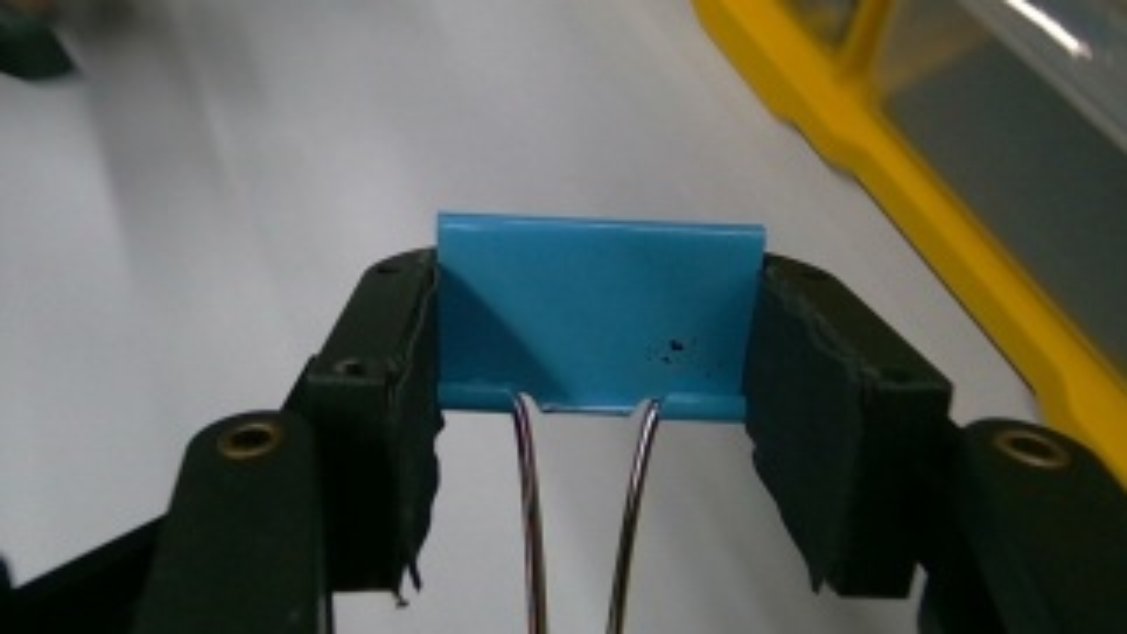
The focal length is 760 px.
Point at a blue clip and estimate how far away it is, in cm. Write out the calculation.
Location: (596, 309)
Endpoints: (595, 409), (602, 220)
Size in pixels = sqrt((602 - 595)**2 + (409 - 220)**2) = 189 px
Real size ~ 2.4 cm
Depth = focal length * real size / size in pixels = 760 * 2.4 / 189 = 9.7 cm
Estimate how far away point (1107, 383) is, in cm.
18.0
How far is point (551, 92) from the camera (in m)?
0.27
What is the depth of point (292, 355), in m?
0.24
